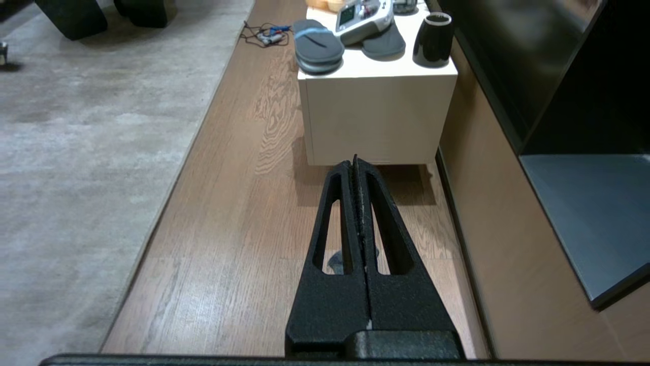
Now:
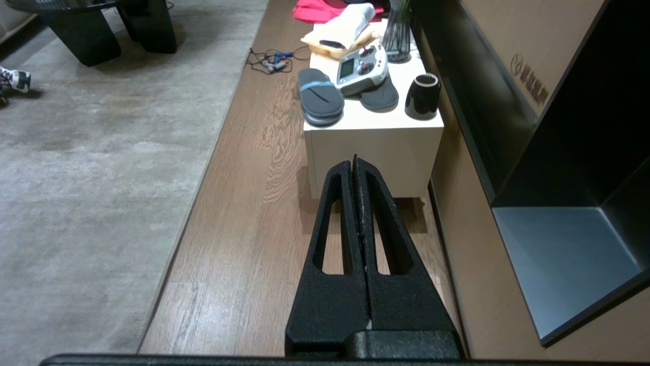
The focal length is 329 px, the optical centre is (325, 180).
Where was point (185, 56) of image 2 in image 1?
[175, 30]
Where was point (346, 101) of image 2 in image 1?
[346, 50]
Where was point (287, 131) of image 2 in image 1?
[282, 102]
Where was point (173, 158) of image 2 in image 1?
[158, 129]
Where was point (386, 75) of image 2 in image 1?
[391, 20]
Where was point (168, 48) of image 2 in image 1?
[158, 23]
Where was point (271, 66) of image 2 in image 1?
[266, 39]
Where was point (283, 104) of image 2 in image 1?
[279, 76]
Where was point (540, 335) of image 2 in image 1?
[590, 296]
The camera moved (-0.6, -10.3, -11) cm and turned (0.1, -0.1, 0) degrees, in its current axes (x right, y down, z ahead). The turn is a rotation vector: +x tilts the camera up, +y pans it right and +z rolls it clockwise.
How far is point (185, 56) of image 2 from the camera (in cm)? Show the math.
In image 1: (175, 30)
Lens distortion: small
Without the rotation = (175, 30) rotated by (-0.1, 0.1, 0) degrees = (176, 31)
Parallax in y = 31 - 56 = -25 px
Pixels from centre = 31 - 180 = -149 px
Depth = (focal length * move down - pixels from centre * move ahead) / parallax = (329 * (-10.3) - (-149) * (-11)) / (-25) = (-3388.7 - 1639) / (-25) = -5027.7 / (-25) = 201.1 cm
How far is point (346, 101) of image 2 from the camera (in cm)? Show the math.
In image 1: (346, 50)
Lens distortion: small
Without the rotation = (346, 50) rotated by (-0.1, 0.1, 0) degrees = (347, 51)
Parallax in y = 51 - 101 = -50 px
Pixels from centre = 51 - 180 = -129 px
Depth = (focal length * move down - pixels from centre * move ahead) / parallax = (329 * (-10.3) - (-129) * (-11)) / (-50) = (-3388.7 - 1419) / (-50) = -4807.7 / (-50) = 96.2 cm
